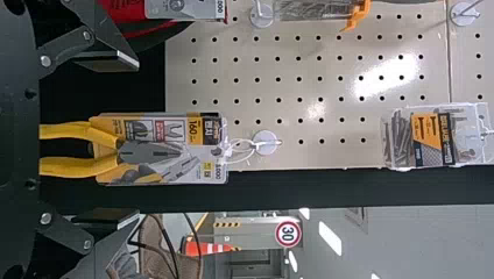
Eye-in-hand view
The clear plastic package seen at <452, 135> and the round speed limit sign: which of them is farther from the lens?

The round speed limit sign.

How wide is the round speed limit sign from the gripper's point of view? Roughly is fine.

46 cm.

